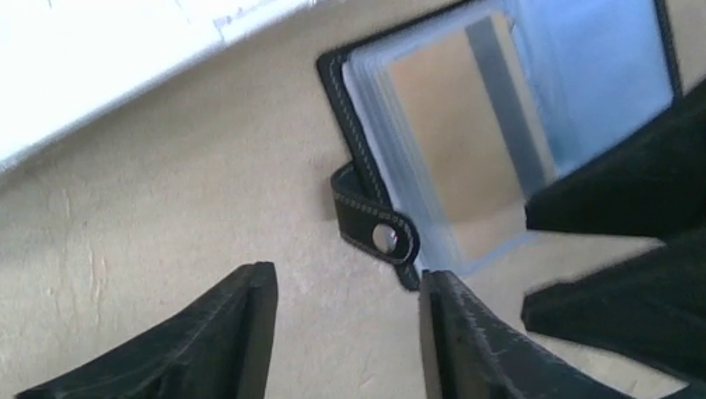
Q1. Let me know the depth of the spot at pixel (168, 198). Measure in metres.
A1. 0.219 metres

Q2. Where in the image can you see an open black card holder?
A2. (604, 49)

